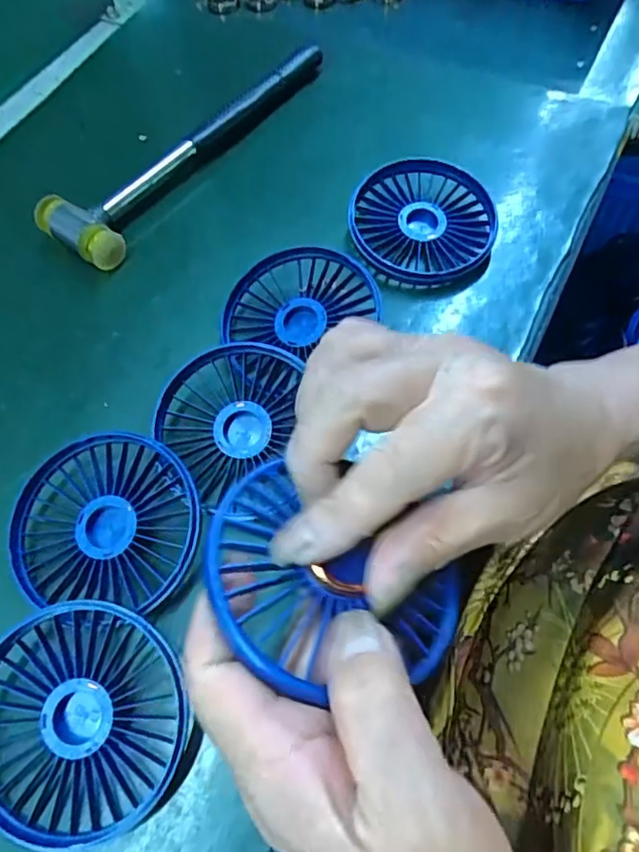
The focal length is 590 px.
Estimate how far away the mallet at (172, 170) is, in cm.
40.3
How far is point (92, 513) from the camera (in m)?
0.266
